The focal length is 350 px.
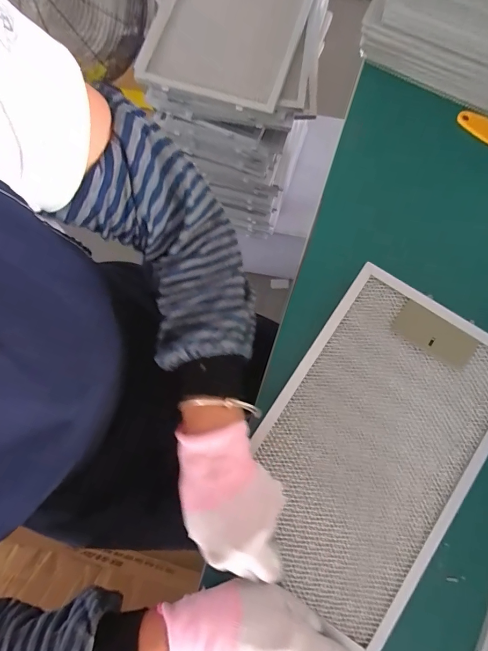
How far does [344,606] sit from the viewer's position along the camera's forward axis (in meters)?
0.302

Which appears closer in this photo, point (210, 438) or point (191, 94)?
point (210, 438)

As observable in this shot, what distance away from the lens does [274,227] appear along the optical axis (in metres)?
0.963

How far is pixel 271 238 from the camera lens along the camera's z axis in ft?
3.353

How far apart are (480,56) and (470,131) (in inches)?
2.89

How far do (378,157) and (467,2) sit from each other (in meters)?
0.202

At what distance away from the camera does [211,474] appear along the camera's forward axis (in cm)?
27.7

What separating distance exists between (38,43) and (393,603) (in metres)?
0.490

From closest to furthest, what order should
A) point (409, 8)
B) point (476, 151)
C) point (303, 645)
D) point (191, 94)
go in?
1. point (303, 645)
2. point (409, 8)
3. point (476, 151)
4. point (191, 94)

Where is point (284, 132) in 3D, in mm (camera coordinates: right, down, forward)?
(73, -307, 604)

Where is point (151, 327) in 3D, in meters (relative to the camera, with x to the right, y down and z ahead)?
(-0.114, 0.008, 0.466)

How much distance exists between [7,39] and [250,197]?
688 millimetres

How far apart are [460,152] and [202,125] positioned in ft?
1.411

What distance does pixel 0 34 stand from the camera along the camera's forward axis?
0.646ft

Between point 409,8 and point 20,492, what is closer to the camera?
point 20,492

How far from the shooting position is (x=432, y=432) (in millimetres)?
333

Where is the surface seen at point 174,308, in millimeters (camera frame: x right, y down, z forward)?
(-55, -10, 304)

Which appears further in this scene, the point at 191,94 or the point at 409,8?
the point at 191,94

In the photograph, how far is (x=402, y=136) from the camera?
51.0cm

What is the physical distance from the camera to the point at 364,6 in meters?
1.802

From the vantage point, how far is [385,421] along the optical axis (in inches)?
13.54

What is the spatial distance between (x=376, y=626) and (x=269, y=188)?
77.6 centimetres

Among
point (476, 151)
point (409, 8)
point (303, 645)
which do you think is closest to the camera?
point (303, 645)
